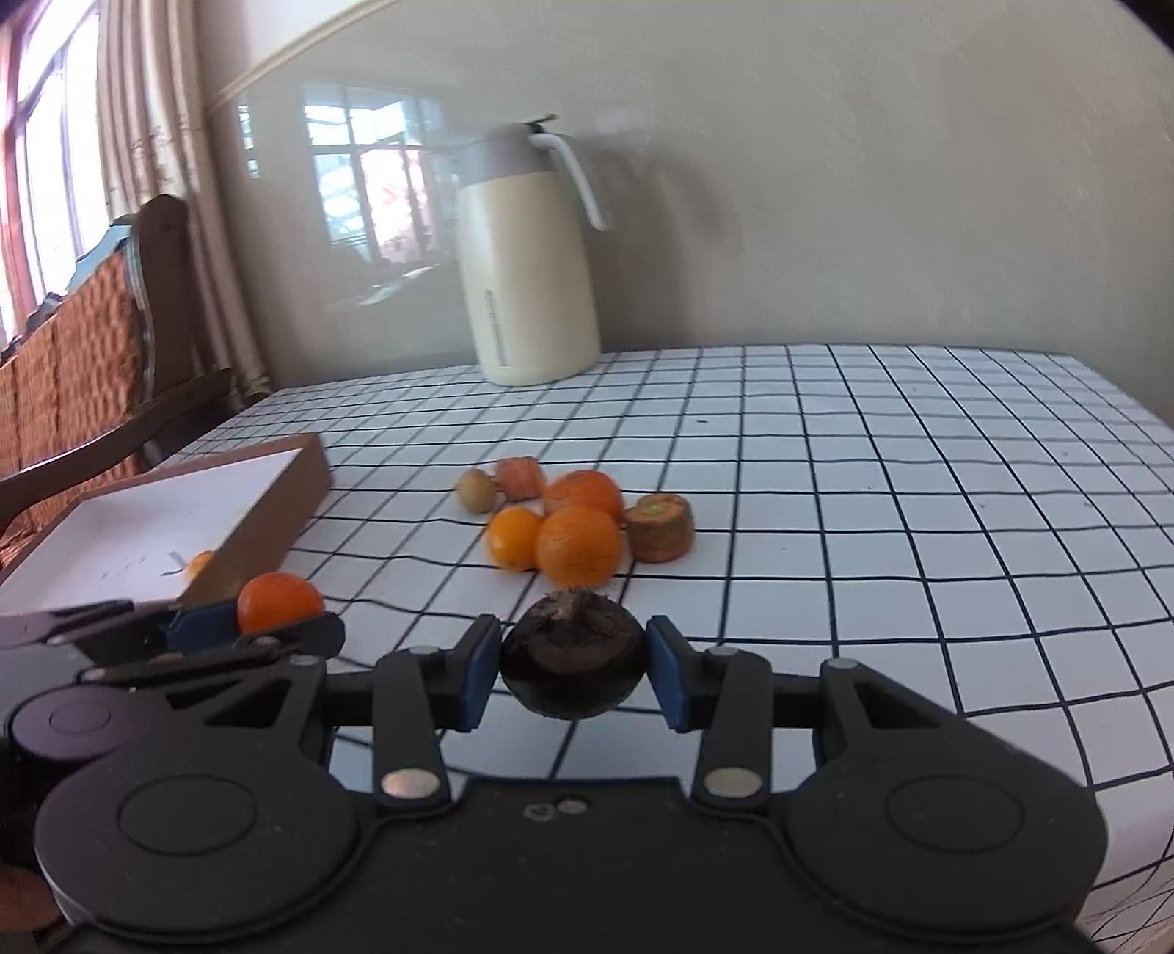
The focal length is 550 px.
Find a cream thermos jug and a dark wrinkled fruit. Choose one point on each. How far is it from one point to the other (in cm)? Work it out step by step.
Cream thermos jug: pixel (519, 236), depth ~ 48.9 cm
Dark wrinkled fruit: pixel (577, 654), depth ~ 11.9 cm
Difference across the image ~ 29.6 cm
Depth difference = 48.9 - 11.9 = 37.0 cm
Straight-line distance = sqrt(difference across the image**2 + depth difference**2) = sqrt(29.6**2 + 37.0**2) = 47.4 cm
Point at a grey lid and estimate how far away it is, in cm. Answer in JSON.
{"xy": [503, 153], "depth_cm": 45.4}
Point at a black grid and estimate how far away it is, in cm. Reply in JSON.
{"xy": [960, 521], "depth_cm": 24.7}
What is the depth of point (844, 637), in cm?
20.0
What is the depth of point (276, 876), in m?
0.037
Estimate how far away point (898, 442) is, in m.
0.334
